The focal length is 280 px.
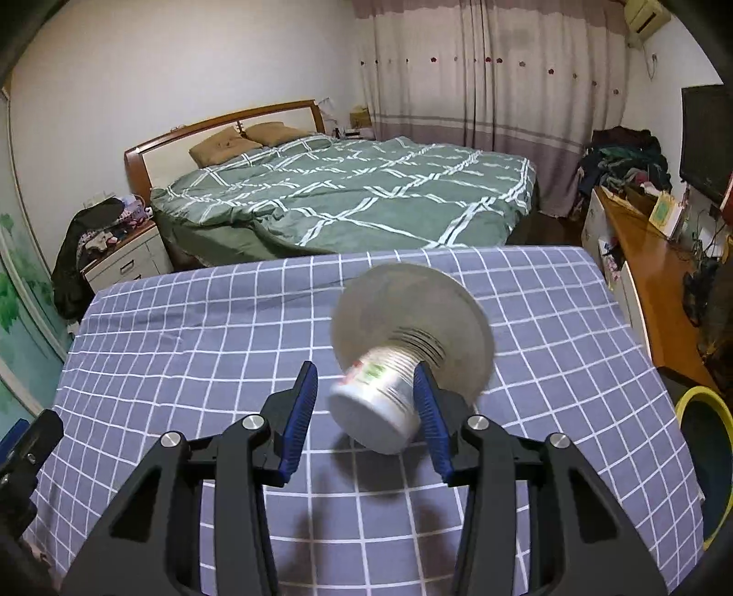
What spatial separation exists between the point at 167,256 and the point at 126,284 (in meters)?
1.580

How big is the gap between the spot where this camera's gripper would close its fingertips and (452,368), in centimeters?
4.3

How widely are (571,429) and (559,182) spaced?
8.977 feet

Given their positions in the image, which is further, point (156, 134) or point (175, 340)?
point (156, 134)

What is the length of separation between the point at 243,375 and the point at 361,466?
109 mm

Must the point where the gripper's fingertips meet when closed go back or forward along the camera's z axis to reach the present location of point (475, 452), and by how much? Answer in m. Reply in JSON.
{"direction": "back", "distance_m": 0.066}

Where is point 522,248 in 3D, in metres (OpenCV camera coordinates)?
(0.165, -0.054, 0.255)

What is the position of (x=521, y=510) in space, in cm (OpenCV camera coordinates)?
(8.5, 11.4, 10.2)

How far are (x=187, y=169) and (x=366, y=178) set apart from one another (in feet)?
4.890

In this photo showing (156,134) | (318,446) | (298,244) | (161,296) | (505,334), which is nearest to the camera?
(318,446)

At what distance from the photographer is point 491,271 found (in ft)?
0.785

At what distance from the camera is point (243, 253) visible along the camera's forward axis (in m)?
0.867

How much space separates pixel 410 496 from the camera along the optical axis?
122mm

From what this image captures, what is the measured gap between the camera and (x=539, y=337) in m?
0.193

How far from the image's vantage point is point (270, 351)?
0.688 ft

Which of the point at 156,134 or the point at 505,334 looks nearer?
the point at 505,334

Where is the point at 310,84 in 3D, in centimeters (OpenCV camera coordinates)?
(-54.3, -221.7, 224.3)

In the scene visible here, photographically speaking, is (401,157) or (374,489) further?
(401,157)

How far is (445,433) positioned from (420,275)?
76 millimetres

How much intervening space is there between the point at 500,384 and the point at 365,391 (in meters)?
0.105

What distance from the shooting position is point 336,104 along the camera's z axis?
2.610 metres

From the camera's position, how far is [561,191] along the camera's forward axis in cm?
199.1

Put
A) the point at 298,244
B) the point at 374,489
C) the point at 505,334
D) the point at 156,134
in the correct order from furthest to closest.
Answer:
the point at 156,134
the point at 298,244
the point at 505,334
the point at 374,489

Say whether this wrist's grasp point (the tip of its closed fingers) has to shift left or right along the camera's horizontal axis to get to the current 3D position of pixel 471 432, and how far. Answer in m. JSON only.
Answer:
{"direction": "right", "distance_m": 0.029}

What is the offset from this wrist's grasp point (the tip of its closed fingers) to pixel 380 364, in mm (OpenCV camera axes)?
(7, -6, 2)

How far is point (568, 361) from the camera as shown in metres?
0.173

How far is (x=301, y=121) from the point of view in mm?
2298
